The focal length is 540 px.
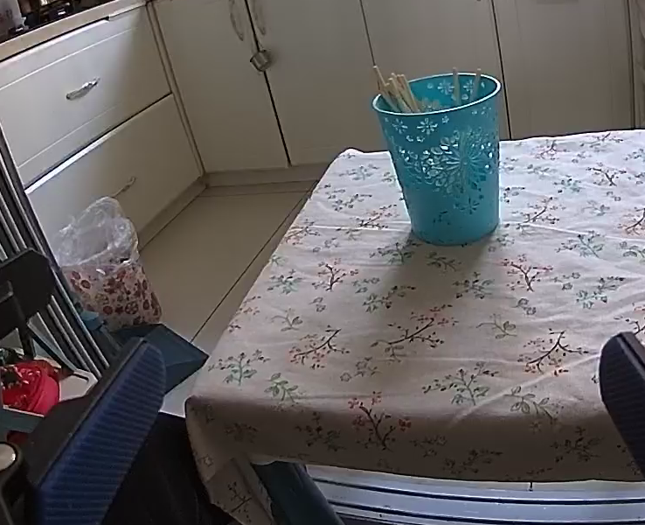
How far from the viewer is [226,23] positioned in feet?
5.216

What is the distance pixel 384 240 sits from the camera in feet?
2.036

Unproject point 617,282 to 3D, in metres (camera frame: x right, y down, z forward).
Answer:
(0.271, 0.025, 0.446)

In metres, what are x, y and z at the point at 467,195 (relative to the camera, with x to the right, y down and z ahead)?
(0.149, -0.068, 0.540)

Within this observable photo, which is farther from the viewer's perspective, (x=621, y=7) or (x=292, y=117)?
(x=292, y=117)

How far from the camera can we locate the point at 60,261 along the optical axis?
123.8cm

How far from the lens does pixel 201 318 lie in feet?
4.481

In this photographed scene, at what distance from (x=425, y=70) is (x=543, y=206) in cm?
99.6

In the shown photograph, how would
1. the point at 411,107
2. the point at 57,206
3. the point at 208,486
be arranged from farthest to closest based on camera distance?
the point at 57,206 > the point at 411,107 > the point at 208,486

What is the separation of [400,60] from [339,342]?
1.194 m

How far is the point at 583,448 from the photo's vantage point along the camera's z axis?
348 mm

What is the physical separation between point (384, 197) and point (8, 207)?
580 mm

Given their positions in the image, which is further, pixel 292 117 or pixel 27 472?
pixel 292 117

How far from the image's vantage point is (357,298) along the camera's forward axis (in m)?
0.540

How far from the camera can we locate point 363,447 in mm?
419

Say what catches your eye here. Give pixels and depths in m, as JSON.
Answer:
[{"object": "chopsticks", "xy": [397, 91], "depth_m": 0.566}]

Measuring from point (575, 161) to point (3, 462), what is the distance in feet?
2.343

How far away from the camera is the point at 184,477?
1.437ft
